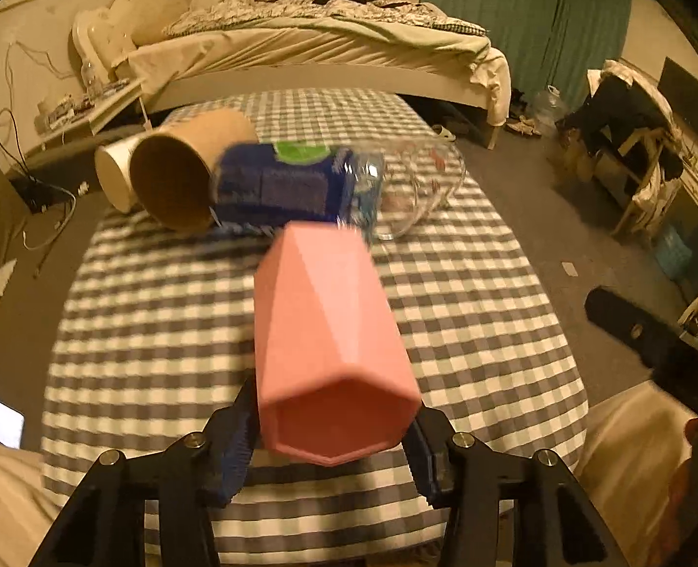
Operator: Camera distance of the point at (x=451, y=141)?
Robot: About 148.0 cm
Operator: Out of the point at (x=344, y=192) and the point at (x=383, y=129), which is closer in?
Robot: The point at (x=344, y=192)
Operator: Between the point at (x=395, y=471) and the point at (x=274, y=82), how much farther out is the latter?
Robot: About 98.0 cm
Operator: how far away is the point at (x=308, y=510) from the camera in this shot
Robot: About 11.5 cm
Operator: Find the depth of the point at (x=131, y=273).
Robot: About 18.9 cm
Operator: Between the point at (x=344, y=192) and the point at (x=131, y=273), how far is it?
Robot: About 17.1 cm
